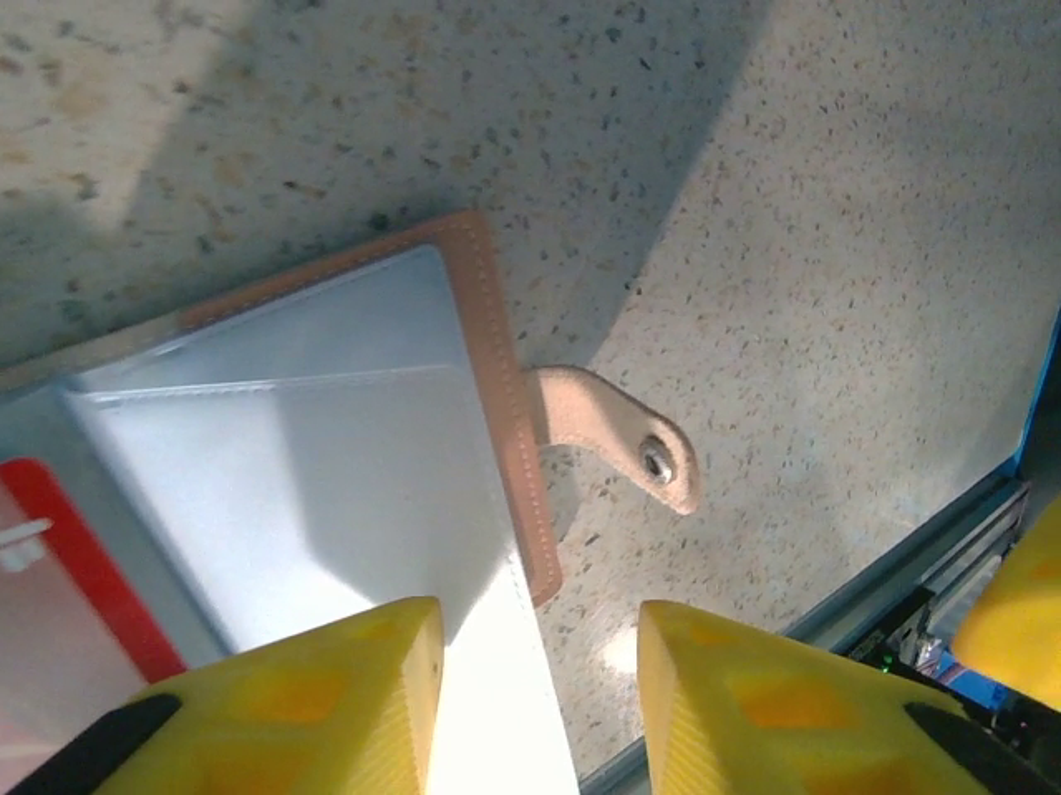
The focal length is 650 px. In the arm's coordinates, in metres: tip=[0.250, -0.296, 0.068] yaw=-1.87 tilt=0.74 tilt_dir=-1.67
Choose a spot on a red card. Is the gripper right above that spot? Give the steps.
Red card: pixel (75, 555)
Spot straight below the gripper: (385, 515)
Error right in the picture ≈ -0.048 m
Error up in the picture ≈ 0.011 m (measured in the arm's xy plane; from this camera angle, the point appears below the landing spot)
Picture right, in the arm's axes = (cos(yaw), sin(yaw)) = (cos(-1.87), sin(-1.87)) = (-0.295, -0.956)
Picture up, in the arm's axes = (-sin(yaw), cos(yaw)) = (0.956, -0.295)
Move = error right × picture right + error up × picture up = -0.048 × (-0.295, -0.956) + 0.011 × (0.956, -0.295) = (0.025, 0.043) m
New position = tip + move = (0.250, -0.296) + (0.025, 0.043) = (0.275, -0.253) m
Distance to move = √(0.025² + 0.043²) = 0.050 m
Lined up (within 0.02 m)? 0.050 ≥ 0.02, so no
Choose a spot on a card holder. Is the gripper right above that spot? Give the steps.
Card holder: pixel (300, 416)
Spot straight below the gripper: (385, 515)
Error right in the picture ≈ -0.014 m
Error up in the picture ≈ 0.024 m
Picture right, in the arm's axes = (cos(yaw), sin(yaw)) = (cos(-1.87), sin(-1.87)) = (-0.295, -0.956)
Picture up, in the arm's axes = (-sin(yaw), cos(yaw)) = (0.956, -0.295)
Move = error right × picture right + error up × picture up = -0.014 × (-0.295, -0.956) + 0.024 × (0.956, -0.295) = (0.027, 0.006) m
New position = tip + move = (0.250, -0.296) + (0.027, 0.006) = (0.277, -0.290) m
Distance to move = √(0.027² + 0.006²) = 0.028 m
Lined up (within 0.02 m)? 0.028 ≥ 0.02, so no
